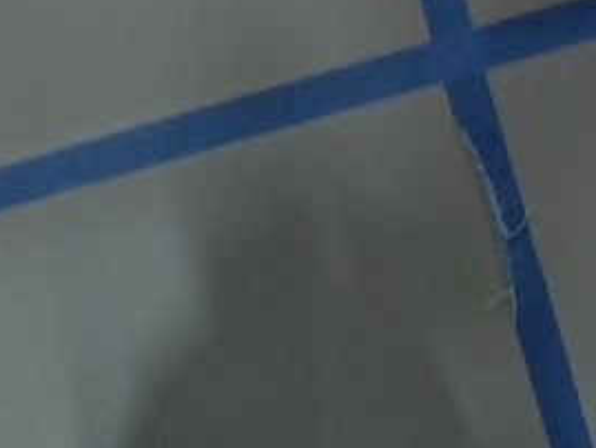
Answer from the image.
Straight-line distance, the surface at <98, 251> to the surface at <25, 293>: 2.0 centimeters.
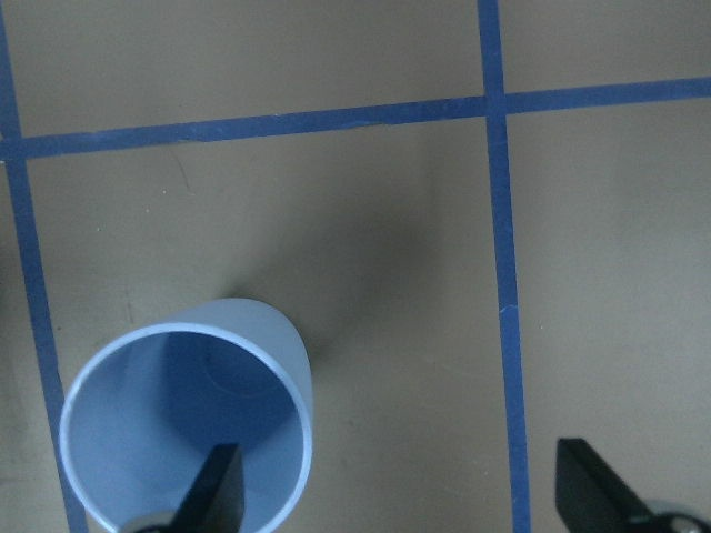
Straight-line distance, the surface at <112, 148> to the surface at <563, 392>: 25.9 centimeters.
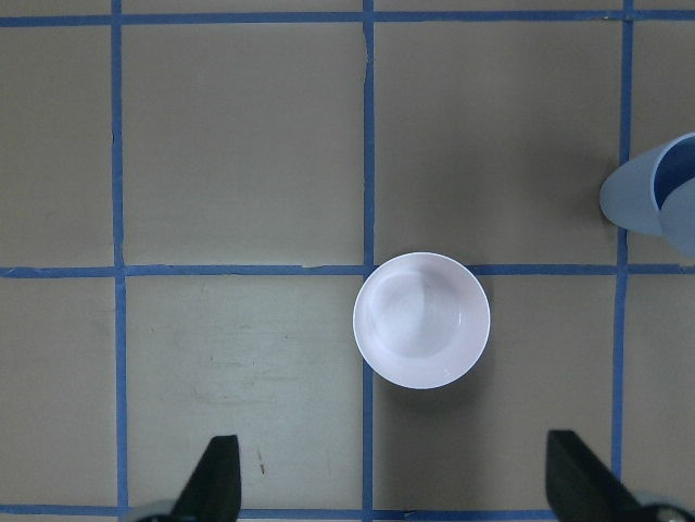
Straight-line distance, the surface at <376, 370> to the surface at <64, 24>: 44.0 centimeters.
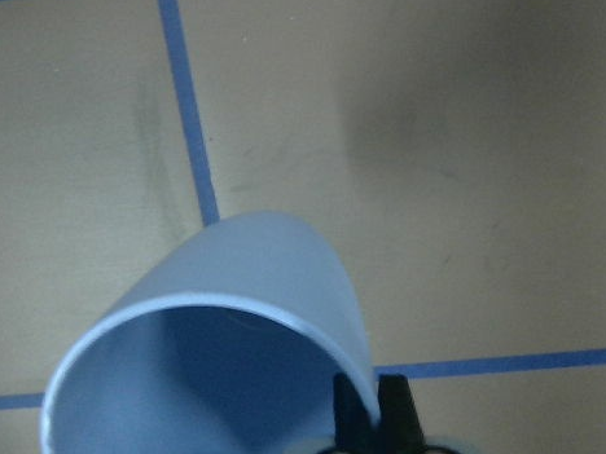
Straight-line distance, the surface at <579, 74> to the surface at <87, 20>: 24.6 centimeters.
